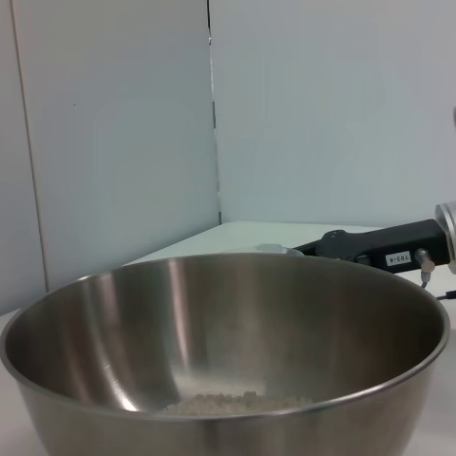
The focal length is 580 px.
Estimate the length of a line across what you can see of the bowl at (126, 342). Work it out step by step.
True size ~ 18.5 cm
Opposite edges: (1, 354), (438, 354)
Apparent size = 438 - 1 = 437 px
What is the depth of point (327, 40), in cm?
84.7
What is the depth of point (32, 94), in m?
0.639
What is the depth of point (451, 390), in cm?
37.8
